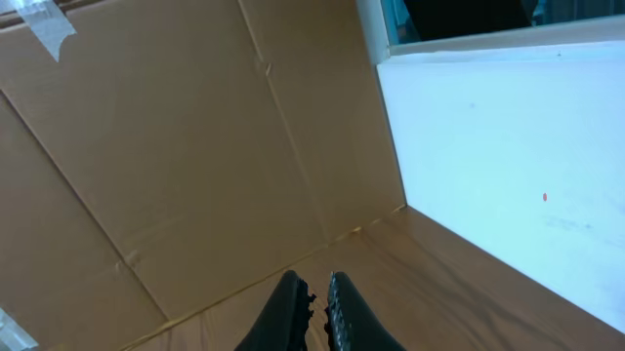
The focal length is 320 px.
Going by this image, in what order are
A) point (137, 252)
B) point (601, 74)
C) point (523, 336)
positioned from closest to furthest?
1. point (601, 74)
2. point (523, 336)
3. point (137, 252)

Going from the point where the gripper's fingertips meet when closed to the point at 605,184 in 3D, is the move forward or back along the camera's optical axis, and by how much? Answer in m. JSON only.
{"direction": "forward", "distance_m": 0.254}

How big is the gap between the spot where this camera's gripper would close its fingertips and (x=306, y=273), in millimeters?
610

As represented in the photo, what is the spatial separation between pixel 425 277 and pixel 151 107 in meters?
0.564

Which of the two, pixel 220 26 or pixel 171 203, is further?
pixel 171 203

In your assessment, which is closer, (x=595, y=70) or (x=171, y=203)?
(x=595, y=70)

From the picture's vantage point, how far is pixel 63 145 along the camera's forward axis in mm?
504

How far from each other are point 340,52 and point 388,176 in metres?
0.303

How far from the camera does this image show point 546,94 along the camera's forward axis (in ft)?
1.216

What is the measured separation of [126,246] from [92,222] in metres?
0.071

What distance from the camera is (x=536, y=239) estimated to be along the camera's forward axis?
46.5 cm

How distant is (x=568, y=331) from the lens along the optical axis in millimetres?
419

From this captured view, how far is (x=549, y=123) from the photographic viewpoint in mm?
381

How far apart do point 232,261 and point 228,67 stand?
39.0cm

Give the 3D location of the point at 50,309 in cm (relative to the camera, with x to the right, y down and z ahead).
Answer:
(-47.9, 24.1, 56.8)

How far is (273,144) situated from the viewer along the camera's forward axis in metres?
0.629

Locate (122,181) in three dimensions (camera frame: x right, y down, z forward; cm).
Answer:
(-33.6, 1.0, 55.0)

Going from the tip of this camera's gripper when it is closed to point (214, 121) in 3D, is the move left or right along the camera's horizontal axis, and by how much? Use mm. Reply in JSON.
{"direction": "left", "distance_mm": 182}

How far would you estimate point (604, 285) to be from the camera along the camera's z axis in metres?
0.396

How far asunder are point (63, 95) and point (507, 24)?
0.656 metres

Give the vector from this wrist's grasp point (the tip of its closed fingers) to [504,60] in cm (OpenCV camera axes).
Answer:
(24.4, -18.2, 30.9)

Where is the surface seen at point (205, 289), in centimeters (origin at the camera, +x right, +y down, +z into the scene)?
(-23.1, 23.8, 66.7)

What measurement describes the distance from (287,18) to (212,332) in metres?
0.608

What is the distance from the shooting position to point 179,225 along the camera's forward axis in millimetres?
608

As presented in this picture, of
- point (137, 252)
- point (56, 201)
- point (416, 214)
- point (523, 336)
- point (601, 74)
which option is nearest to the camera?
point (601, 74)

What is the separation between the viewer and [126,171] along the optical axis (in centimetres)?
54.8
